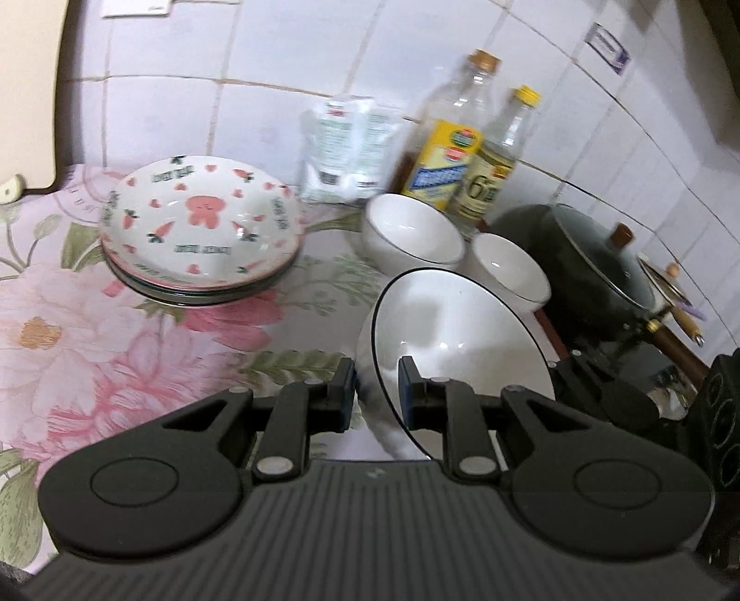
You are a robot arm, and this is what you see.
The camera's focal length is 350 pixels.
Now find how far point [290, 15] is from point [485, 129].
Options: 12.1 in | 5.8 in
12.1 in
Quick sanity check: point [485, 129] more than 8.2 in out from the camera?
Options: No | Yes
Yes
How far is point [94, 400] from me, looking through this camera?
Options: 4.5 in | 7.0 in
7.0 in
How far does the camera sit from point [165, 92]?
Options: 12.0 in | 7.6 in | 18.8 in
12.0 in
